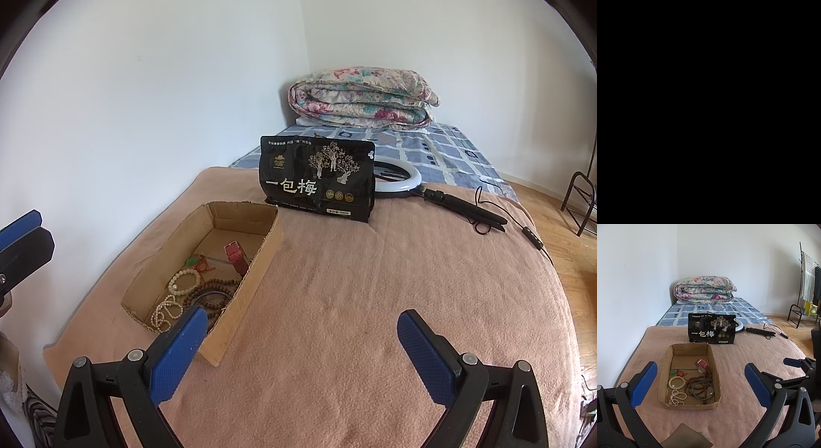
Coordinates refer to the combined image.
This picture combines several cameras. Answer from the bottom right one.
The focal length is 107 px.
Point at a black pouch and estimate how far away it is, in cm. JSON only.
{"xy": [711, 331], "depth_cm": 52.3}
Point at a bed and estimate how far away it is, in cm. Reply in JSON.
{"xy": [713, 309], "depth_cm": 102.6}
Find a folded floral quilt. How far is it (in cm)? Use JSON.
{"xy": [704, 290], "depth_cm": 117.3}
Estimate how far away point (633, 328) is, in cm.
48.8
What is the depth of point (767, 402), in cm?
5.6
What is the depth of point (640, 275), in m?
0.494
